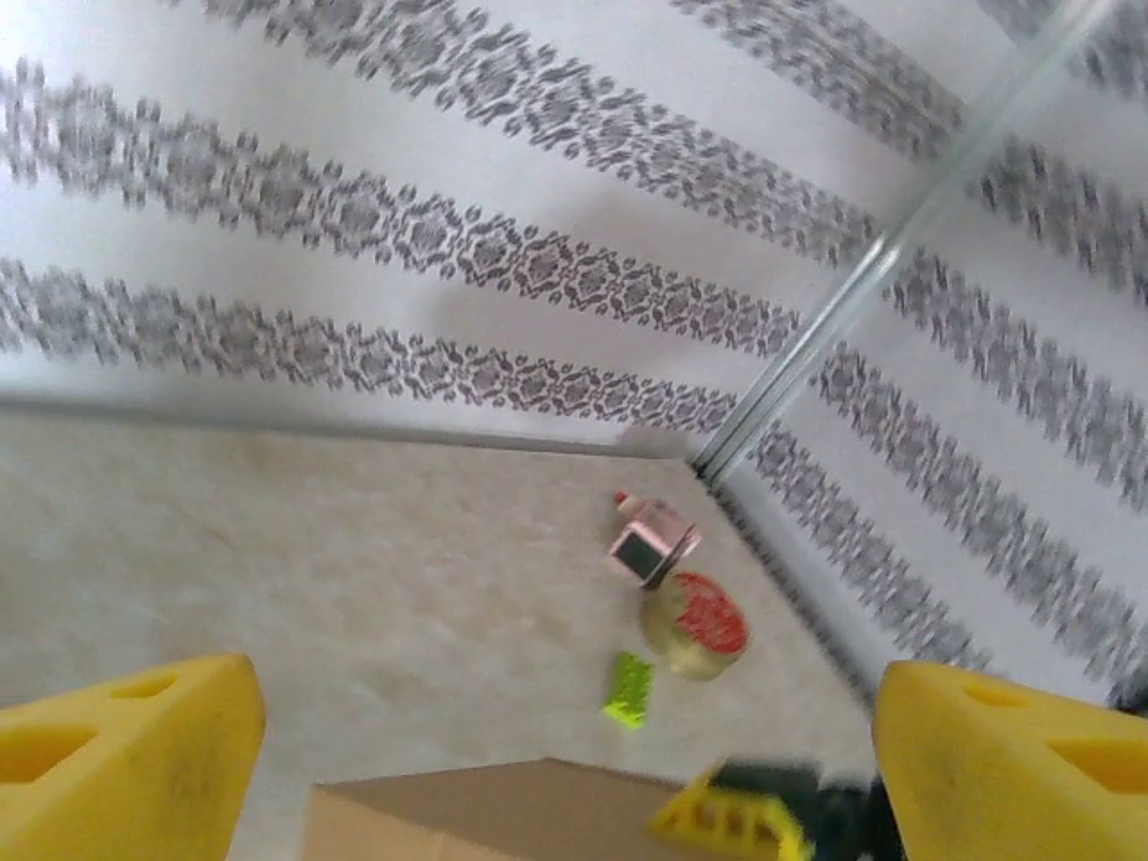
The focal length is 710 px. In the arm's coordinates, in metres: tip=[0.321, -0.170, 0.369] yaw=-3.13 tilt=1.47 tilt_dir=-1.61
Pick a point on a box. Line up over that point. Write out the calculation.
Box: at (544, 808)
Going straight down, the gripper lands: below the image
Gap right in the image ≈ 0.080 m
Gap up in the image ≈ 0.097 m
Image right, in the arm's axes = (cos(yaw), sin(yaw)) = (cos(-3.13), sin(-3.13)) = (-1.000, -0.012)
Image up, in the arm's axes = (-sin(yaw), cos(yaw)) = (0.012, -1.000)
Move = gap right × image right + gap up × image up = 0.080 × (-1.000, -0.012) + 0.097 × (0.012, -1.000) = (-0.079, -0.098) m
New position = tip + move = (0.321, -0.170) + (-0.079, -0.098) = (0.242, -0.268) m
Length of the move = √((-0.079)² + (-0.098)²) = 0.126 m
Lined up to begin with (within 0.02 m)? 0.126 ≥ 0.02, so no
